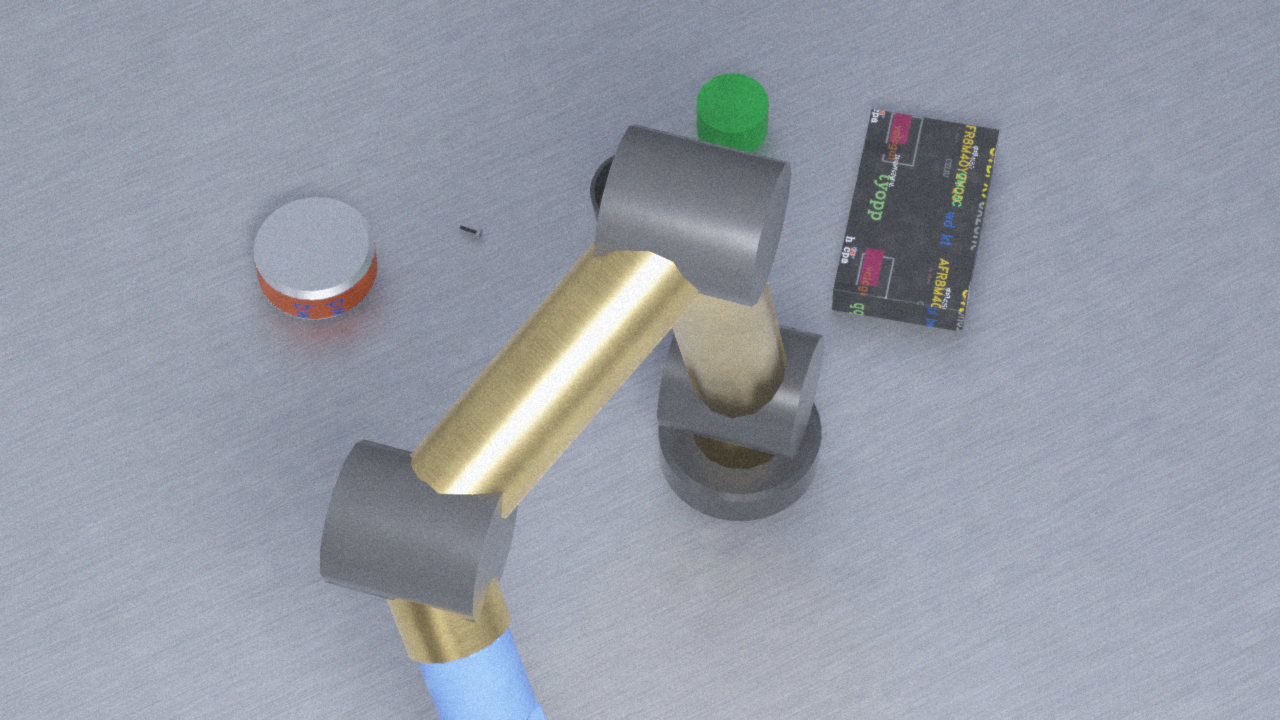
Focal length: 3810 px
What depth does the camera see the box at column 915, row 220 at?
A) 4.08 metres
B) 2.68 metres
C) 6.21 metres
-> B
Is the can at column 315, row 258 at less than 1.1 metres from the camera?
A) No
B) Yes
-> A
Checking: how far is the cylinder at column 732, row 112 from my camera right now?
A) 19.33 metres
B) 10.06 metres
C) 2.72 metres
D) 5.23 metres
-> C
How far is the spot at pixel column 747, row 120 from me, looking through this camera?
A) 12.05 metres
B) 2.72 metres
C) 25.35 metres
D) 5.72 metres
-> B
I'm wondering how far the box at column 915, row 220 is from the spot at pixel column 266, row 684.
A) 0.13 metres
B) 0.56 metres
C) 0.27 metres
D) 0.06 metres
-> B
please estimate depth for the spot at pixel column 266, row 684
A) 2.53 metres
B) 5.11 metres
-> A
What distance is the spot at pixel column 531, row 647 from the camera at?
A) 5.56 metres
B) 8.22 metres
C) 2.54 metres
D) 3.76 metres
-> C
